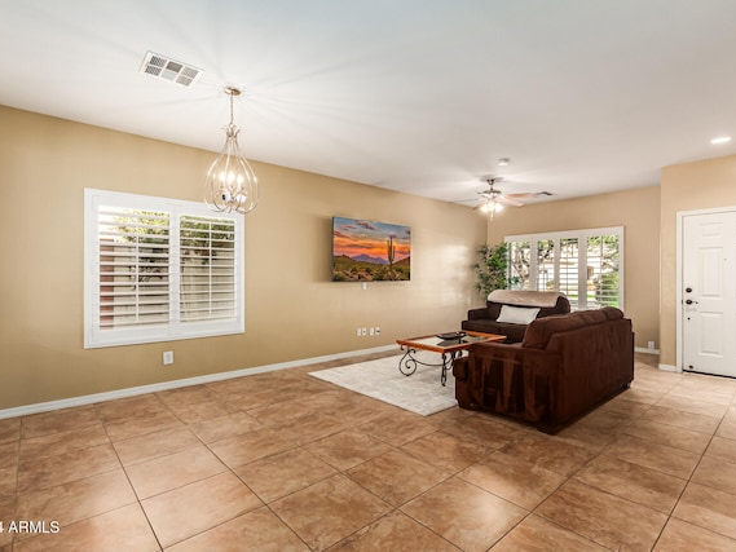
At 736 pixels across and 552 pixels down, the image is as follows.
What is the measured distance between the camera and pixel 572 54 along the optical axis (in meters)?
2.58

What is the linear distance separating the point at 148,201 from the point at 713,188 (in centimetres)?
659

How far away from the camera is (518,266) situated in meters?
7.88

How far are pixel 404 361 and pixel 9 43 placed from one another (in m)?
4.91

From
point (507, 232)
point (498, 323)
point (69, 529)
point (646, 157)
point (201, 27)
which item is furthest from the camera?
point (507, 232)

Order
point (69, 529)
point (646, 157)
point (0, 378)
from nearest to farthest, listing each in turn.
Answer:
1. point (69, 529)
2. point (0, 378)
3. point (646, 157)

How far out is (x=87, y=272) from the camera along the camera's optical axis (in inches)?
156

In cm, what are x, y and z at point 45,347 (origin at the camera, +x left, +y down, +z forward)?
(299, 66, 378)

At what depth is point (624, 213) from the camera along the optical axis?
6.53 metres

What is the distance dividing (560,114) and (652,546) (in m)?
3.26

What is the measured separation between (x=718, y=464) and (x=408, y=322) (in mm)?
4719

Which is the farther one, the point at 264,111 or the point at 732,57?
the point at 264,111

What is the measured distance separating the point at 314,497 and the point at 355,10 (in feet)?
9.08

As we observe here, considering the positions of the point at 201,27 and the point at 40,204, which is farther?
the point at 40,204

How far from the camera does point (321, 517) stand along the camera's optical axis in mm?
2066

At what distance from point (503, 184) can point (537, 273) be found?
2353 millimetres

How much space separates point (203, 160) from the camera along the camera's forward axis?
4.75m

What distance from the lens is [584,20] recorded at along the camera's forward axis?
2.24 metres

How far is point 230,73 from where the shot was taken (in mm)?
2935

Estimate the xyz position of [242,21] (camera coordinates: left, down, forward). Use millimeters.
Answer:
(733, -1495, 2345)

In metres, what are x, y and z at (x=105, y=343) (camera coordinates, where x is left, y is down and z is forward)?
(2.62, 0.68, 4.05)

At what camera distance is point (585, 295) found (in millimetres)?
6916

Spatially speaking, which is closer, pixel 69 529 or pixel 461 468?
pixel 69 529
